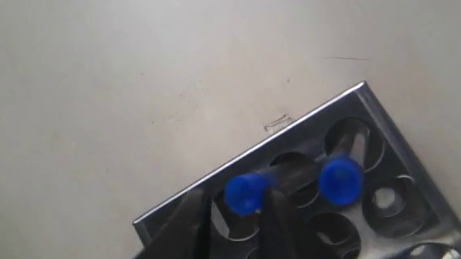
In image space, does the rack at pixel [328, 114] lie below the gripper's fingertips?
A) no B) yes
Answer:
A
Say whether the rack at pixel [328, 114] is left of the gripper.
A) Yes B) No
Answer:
B
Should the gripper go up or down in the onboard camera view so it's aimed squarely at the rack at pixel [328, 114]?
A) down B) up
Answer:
B
